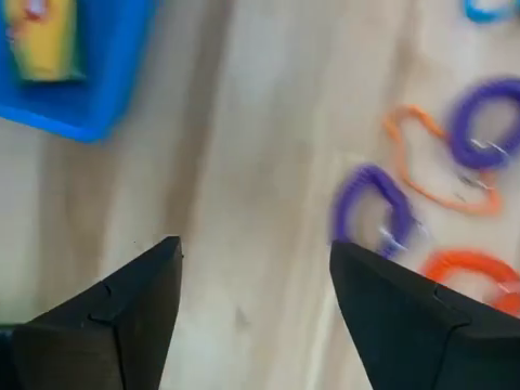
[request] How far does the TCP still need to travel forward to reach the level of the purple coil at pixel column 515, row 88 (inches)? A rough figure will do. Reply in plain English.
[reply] Moving straight along its axis, the tool tip reaches the level of the purple coil at pixel column 515, row 88 after 4 in.
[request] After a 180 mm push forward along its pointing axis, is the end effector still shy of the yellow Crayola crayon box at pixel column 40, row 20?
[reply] No.
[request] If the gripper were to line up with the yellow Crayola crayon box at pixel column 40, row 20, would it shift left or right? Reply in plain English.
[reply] Aligning the TCP with the yellow Crayola crayon box at pixel column 40, row 20 requires a shift to the left.
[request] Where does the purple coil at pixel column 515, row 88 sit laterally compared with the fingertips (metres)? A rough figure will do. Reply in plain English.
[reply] The lateral move that lines the hand up with the purple coil at pixel column 515, row 88 is 0.14 m to the right.
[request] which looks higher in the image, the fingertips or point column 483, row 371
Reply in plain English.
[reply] In the image, the fingertips appear higher than point column 483, row 371.
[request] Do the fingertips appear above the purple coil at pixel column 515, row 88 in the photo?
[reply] No.
